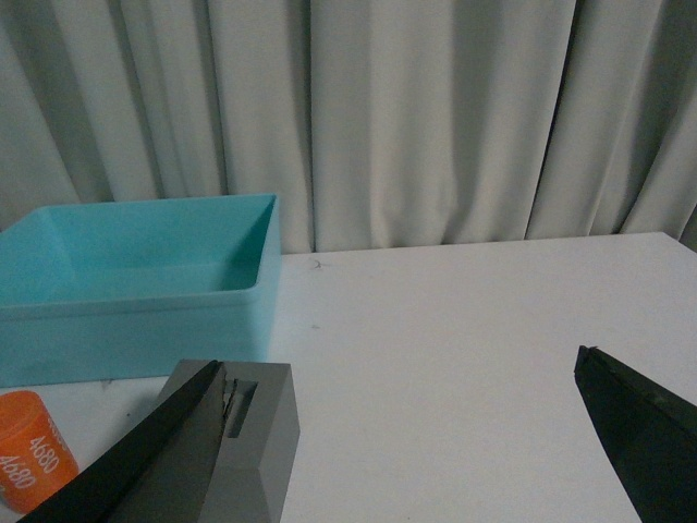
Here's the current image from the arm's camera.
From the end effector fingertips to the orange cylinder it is 326 mm.
